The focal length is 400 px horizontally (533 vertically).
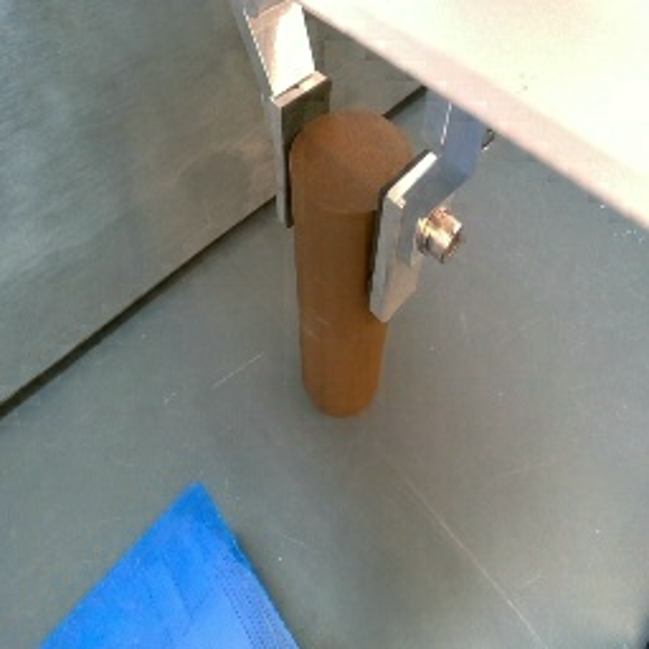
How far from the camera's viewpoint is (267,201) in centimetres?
26.9

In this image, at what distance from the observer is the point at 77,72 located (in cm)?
21.4

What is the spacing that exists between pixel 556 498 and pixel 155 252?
0.229 meters

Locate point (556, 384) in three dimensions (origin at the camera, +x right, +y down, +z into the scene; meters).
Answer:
(0.121, 0.021, 0.198)

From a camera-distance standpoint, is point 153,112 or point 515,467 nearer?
point 515,467

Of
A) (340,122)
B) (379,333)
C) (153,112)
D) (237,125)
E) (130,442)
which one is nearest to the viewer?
(340,122)

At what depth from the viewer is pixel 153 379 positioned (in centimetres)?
21.5

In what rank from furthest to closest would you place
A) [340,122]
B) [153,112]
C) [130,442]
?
[153,112] > [130,442] > [340,122]

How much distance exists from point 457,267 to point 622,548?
0.129m

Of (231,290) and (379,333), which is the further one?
(231,290)

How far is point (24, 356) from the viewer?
0.208 meters

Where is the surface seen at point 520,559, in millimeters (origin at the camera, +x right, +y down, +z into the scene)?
(84, 71, 162)

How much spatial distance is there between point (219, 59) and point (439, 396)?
20.2 cm

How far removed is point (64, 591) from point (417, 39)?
0.654 ft

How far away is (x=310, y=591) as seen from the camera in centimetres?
16.1

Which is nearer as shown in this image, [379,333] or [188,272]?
[379,333]

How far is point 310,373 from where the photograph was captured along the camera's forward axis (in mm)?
197

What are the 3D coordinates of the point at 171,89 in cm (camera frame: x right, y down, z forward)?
(-8.7, -10.7, 23.6)

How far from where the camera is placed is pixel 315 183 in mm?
134

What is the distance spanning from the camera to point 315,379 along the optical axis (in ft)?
0.643

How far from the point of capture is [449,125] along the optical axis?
0.101 metres

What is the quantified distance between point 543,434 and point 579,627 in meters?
0.060

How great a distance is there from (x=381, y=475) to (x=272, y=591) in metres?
0.060
